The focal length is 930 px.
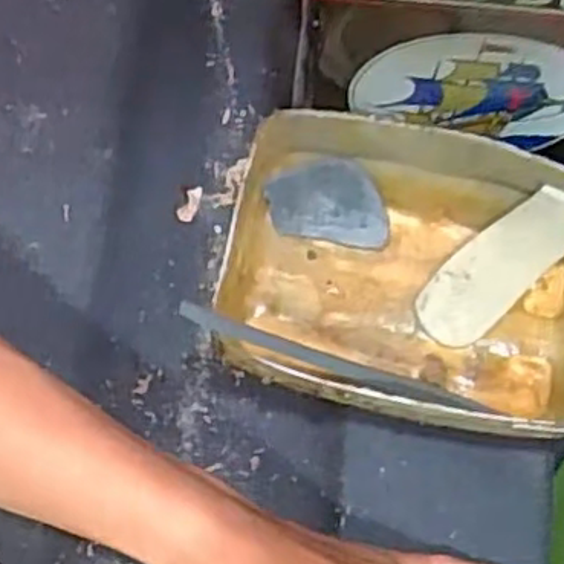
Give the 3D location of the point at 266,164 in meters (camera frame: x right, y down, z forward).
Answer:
(-0.008, -0.058, 0.467)

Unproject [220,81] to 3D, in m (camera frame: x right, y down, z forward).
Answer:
(-0.037, -0.117, 0.557)

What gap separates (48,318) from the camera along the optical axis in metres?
0.472

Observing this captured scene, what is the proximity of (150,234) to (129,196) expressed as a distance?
24 mm

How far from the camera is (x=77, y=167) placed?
0.498m

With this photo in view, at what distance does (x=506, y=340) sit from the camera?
0.478 meters

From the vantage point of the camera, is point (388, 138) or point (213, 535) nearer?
point (213, 535)

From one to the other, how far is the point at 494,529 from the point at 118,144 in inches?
11.07

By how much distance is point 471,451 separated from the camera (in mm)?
466

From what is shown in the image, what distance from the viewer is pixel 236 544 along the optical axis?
0.371 m

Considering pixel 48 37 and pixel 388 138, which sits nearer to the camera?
pixel 388 138

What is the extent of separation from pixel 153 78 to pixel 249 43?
0.066 m

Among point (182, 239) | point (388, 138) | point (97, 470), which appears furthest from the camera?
point (182, 239)

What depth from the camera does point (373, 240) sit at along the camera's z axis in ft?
1.585

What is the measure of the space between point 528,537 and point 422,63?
227 millimetres

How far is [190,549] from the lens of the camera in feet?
1.213

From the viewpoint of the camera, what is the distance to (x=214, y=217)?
52.7 cm

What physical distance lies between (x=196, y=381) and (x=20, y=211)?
0.129 metres

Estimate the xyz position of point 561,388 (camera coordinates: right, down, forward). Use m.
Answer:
(0.133, 0.052, 0.453)

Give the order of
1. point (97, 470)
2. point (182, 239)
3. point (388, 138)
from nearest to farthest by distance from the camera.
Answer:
1. point (97, 470)
2. point (388, 138)
3. point (182, 239)

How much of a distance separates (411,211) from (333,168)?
5.1 cm

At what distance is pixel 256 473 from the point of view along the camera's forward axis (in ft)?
1.576

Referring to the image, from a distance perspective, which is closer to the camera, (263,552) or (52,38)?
(263,552)
